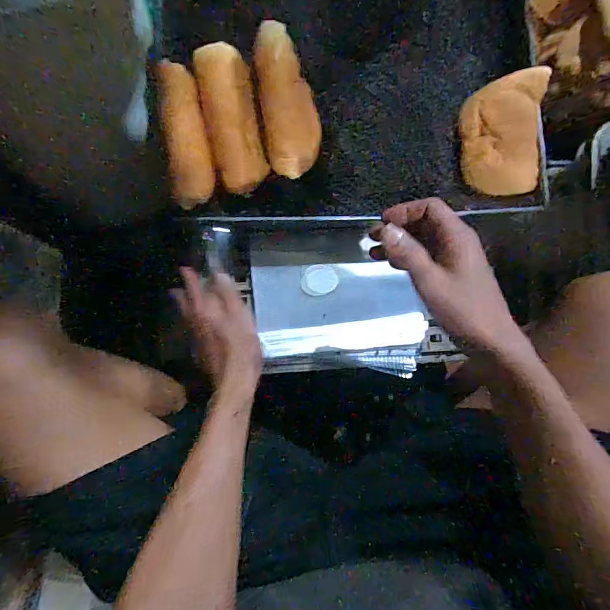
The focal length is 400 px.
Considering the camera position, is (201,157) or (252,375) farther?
(201,157)

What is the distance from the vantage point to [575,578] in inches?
10.47

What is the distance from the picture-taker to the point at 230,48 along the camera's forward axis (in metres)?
0.425

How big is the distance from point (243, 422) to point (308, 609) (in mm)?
154

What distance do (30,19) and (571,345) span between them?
665 mm

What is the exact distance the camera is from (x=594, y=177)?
535mm

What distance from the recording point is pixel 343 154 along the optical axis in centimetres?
51.5

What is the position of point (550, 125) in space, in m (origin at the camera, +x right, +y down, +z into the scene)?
(0.412, -0.301, 0.673)

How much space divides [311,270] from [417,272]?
21.0 centimetres

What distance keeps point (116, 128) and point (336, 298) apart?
1.029 ft

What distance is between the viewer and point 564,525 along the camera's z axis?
0.281 m

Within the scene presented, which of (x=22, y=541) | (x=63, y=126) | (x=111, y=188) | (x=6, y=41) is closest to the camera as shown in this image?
(x=22, y=541)

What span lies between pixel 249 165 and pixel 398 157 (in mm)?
196

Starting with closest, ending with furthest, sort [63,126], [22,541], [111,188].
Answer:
[22,541] < [63,126] < [111,188]

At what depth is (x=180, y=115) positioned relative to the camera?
0.419 m

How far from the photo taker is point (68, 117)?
0.395 metres

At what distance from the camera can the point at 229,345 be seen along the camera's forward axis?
15.39 inches

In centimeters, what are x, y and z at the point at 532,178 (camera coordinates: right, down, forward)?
(28.5, -15.8, 50.1)

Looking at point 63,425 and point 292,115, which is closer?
point 63,425

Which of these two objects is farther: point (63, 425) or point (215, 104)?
point (215, 104)

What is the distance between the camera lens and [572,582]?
0.266 m

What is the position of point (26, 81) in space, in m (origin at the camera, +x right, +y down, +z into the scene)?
(-0.250, -0.200, 0.359)
